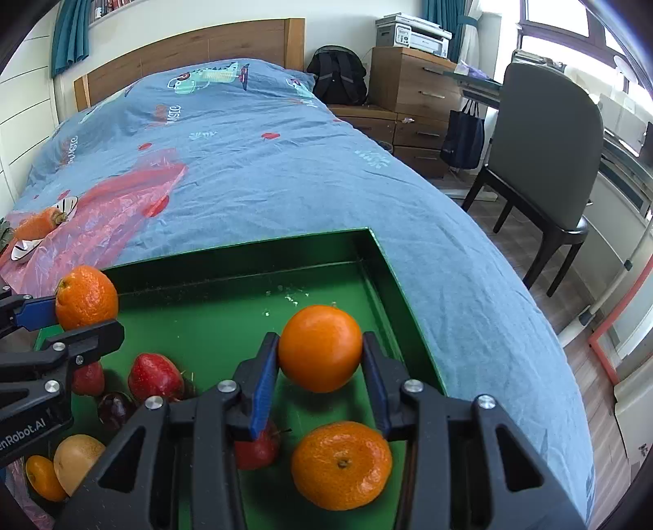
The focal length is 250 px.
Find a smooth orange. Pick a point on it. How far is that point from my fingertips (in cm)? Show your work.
Where the fingertips would meet: pixel (320, 342), depth ~ 12.9 cm
Smooth orange: pixel (320, 349), depth ~ 9.7 cm
Forward = object depth - fingertip depth = 9.7 - 12.9 = -3.2 cm
Right of the fingertips ~ 0.0 cm
Down from the fingertips ~ -0.6 cm
Distance = sqrt(forward**2 + right**2 + down**2) = sqrt((-3.2)**2 + 0.0**2 + (-0.6)**2) = 3.3 cm
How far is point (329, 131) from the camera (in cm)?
51.9
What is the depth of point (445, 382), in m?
0.127
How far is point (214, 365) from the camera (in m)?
0.141
